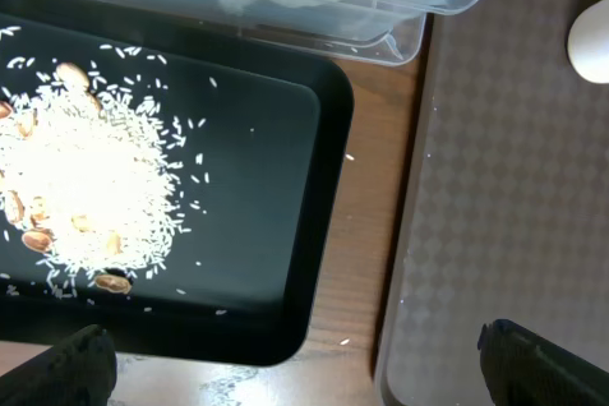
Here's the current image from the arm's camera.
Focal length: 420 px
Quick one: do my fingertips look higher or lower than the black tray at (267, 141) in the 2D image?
lower
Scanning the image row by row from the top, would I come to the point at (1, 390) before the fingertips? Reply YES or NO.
NO
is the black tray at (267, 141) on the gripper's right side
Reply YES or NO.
NO
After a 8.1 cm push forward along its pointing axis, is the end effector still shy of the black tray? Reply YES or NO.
YES
